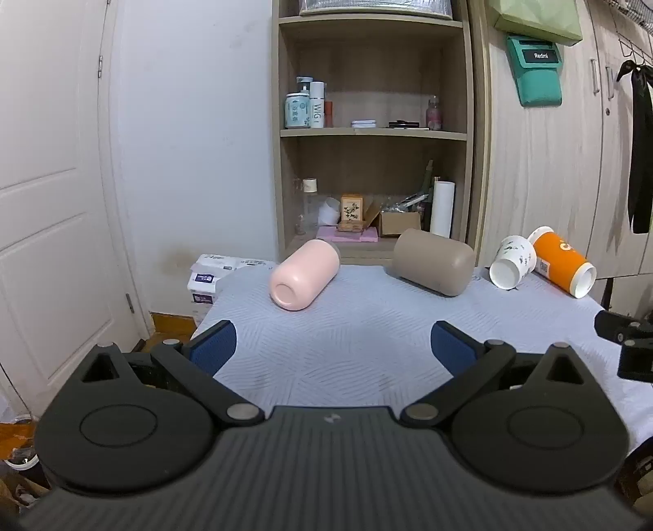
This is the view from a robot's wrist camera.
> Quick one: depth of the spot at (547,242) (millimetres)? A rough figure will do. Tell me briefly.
436 millimetres.
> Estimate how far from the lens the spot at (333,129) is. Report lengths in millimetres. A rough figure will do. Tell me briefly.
Approximately 694 millimetres.
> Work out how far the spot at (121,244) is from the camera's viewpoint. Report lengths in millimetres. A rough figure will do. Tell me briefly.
About 1168 millimetres.
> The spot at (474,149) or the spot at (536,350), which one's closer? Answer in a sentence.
The spot at (536,350) is nearer.
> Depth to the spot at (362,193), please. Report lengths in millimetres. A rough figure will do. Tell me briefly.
1016 millimetres or so.
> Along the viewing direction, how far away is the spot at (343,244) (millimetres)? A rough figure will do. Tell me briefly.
847 millimetres.
